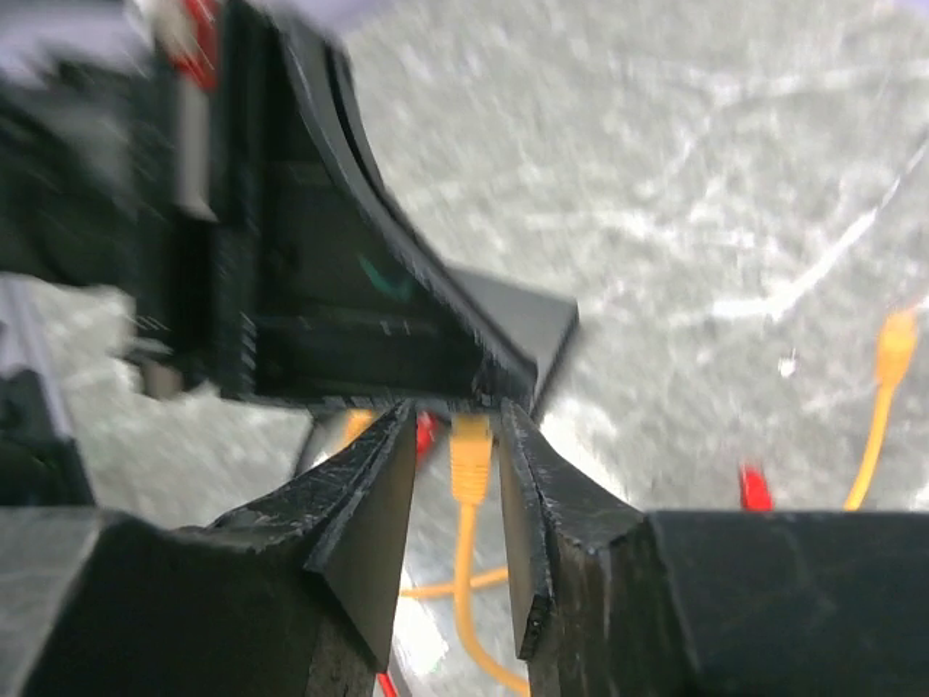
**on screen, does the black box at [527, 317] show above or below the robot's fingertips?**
Above.

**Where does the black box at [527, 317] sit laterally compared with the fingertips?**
37 millimeters to the right.

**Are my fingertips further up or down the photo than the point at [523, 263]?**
Down.

